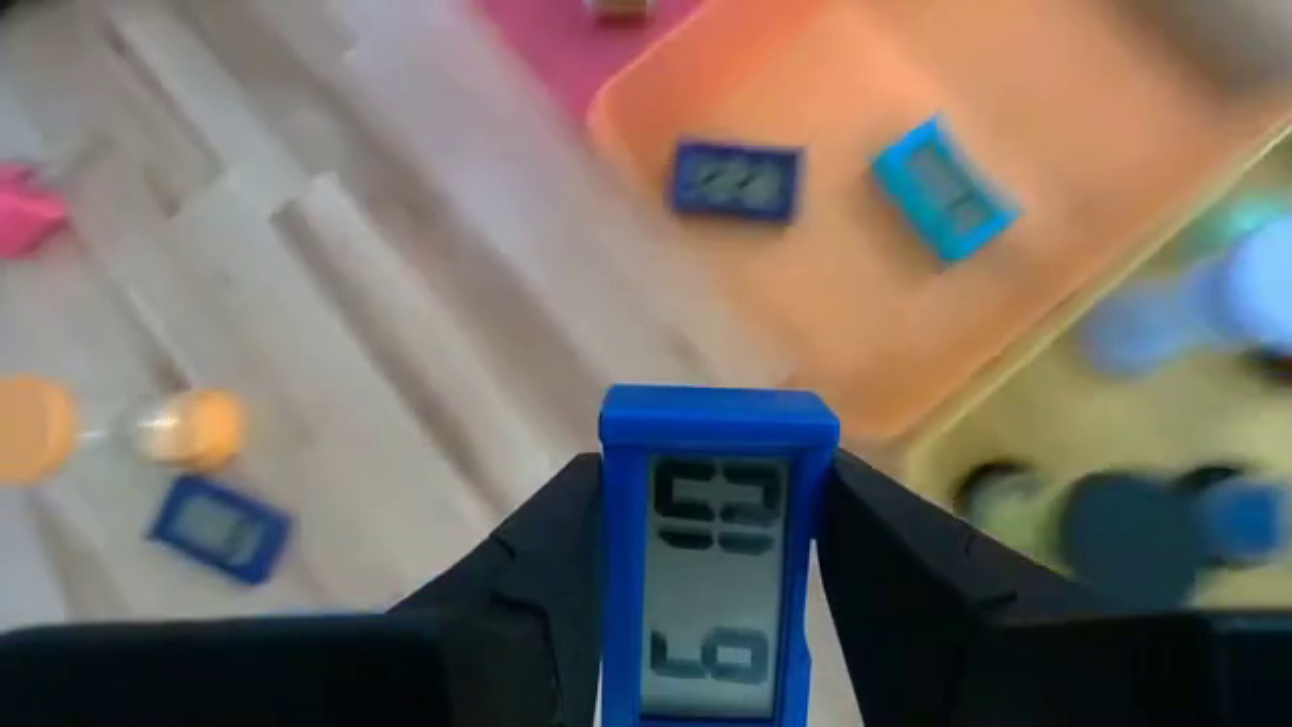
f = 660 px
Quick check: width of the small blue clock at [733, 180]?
0.035m.

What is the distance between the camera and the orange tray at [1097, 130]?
0.313m.

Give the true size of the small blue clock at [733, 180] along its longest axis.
0.060m.

